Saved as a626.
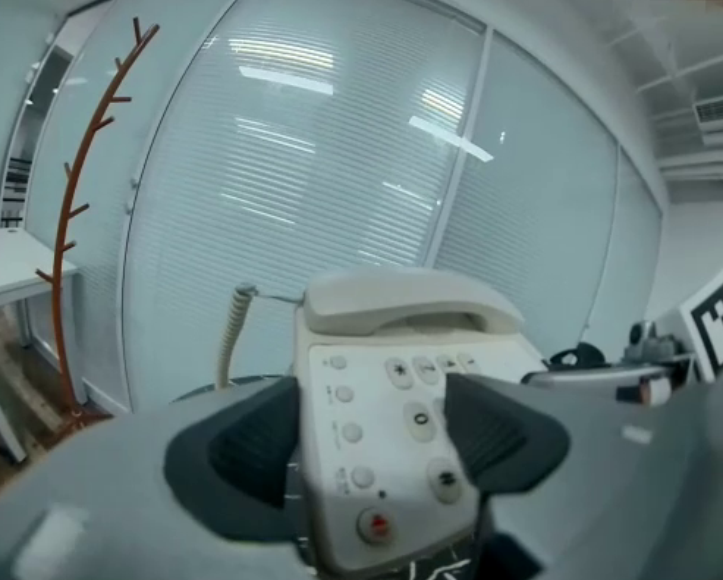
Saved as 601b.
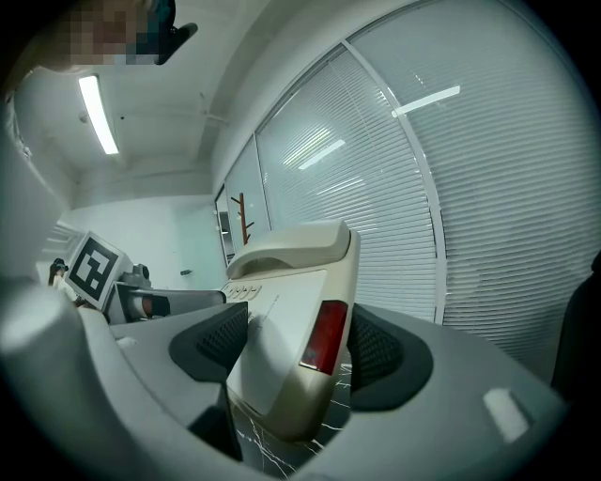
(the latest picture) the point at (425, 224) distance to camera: 0.455 metres.
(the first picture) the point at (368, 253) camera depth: 0.728 metres.
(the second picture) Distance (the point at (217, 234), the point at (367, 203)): 2.924 metres.
